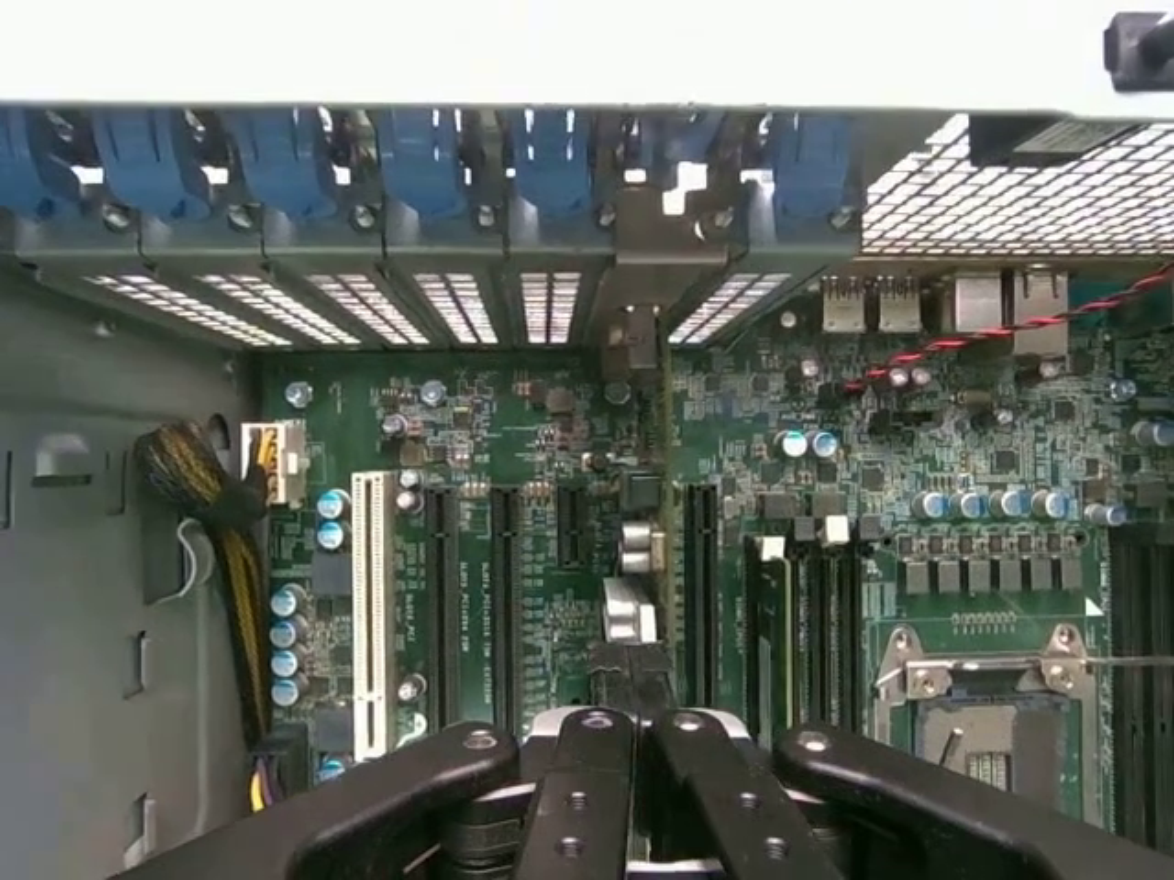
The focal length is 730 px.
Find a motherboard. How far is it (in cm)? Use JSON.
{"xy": [870, 527], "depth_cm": 21.8}
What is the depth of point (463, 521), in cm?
22.9
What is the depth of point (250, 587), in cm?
21.2
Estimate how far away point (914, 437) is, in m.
0.238
